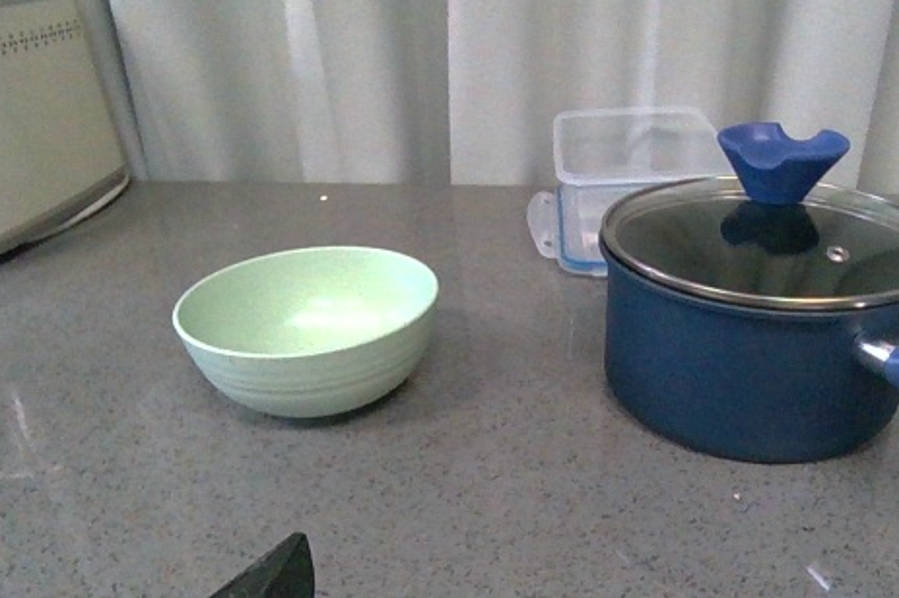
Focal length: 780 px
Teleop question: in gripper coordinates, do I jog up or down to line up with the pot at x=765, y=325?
down
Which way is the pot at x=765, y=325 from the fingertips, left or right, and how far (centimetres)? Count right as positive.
8.2
